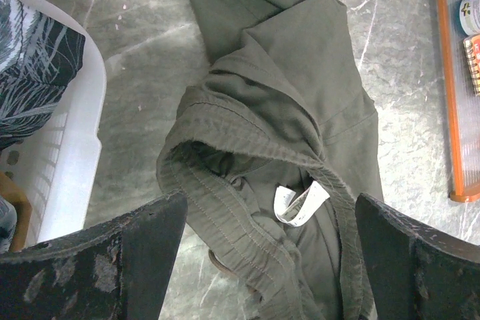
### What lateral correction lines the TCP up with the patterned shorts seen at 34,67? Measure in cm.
It's 10.1 centimetres to the left.

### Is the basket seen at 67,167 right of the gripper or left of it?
Left, no doubt.

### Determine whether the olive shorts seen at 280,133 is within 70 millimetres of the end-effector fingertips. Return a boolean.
False

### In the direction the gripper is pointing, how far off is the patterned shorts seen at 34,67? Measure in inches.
1.1 inches more.

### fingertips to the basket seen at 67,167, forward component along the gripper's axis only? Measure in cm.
Around 0.9 centimetres forward.

